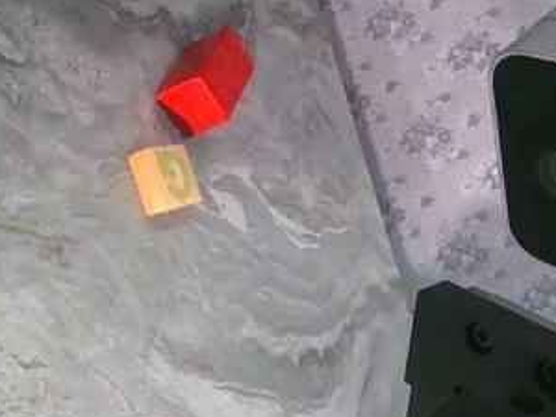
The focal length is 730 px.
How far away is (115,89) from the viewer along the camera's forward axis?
35.8cm

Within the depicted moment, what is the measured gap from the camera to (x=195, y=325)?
1.158 feet

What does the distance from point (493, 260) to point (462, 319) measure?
54.4cm

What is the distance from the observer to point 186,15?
0.43m

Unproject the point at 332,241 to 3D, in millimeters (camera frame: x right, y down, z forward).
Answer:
(39, 24, 512)

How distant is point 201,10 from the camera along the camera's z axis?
0.45 metres

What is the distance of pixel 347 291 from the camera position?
0.51m

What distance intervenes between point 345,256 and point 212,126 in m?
0.18

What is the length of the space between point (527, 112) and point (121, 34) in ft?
0.97

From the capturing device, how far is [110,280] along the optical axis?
313mm

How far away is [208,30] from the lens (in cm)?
45.2

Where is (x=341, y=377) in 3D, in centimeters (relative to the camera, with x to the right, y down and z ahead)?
(4.1, 10.9, 46.6)

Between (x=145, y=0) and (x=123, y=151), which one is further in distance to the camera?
(x=145, y=0)

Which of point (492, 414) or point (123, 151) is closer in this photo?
point (492, 414)

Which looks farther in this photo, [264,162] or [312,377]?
[264,162]

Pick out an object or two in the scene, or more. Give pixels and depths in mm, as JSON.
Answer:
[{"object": "wooden letter block", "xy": [160, 182], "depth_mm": 344}, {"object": "bench", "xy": [80, 345], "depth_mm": 288}]

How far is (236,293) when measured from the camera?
39.1 cm

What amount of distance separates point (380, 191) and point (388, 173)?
0.02 metres
